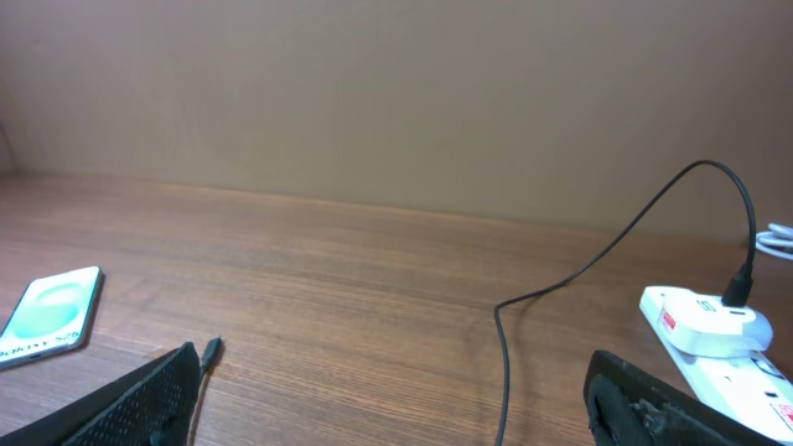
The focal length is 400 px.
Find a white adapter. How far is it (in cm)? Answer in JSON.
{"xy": [714, 336], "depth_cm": 30.5}
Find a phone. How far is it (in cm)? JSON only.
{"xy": [47, 327], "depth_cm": 37.8}
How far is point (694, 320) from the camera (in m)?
0.32
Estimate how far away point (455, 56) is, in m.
0.54
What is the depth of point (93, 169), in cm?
80.9
